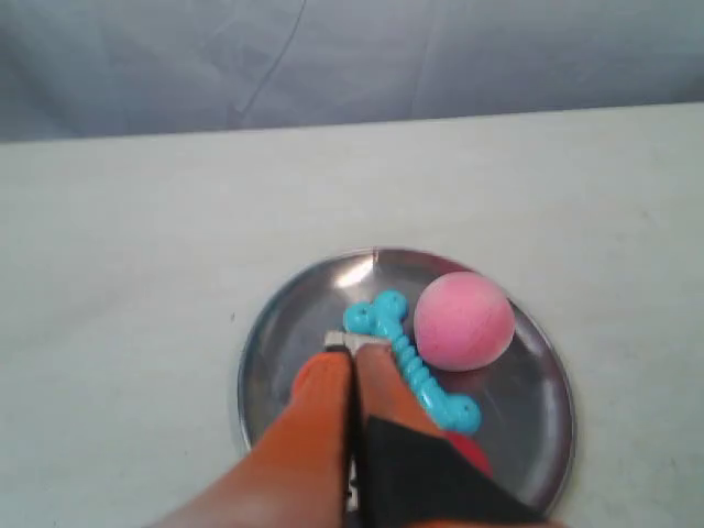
Is the point at [638, 112] at a shallower depth than the point at [440, 303]? Answer in JSON. Answer: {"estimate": false}
how far between the point at [638, 112] and the point at [147, 287]
Measure in cm. Answer in JSON. Answer: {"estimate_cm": 67.5}
What distance separates the point at [315, 484] from the point at [440, 303] (cm)? Answer in JSON. Answer: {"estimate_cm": 36.4}
farther from camera: the point at [315, 484] than the point at [147, 287]? Answer in JSON. Answer: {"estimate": false}
The point at [606, 348] — depth (cm)? Answer in JSON. Answer: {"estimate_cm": 48.8}
The point at [72, 340] and the point at [393, 21]: which one is nearer to the camera? Answer in JSON. Answer: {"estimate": "point at [72, 340]"}
Report the point-to-point distance between the point at [606, 348] and the point at [393, 21]. Measure in cm. Answer in JSON. Answer: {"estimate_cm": 45.6}
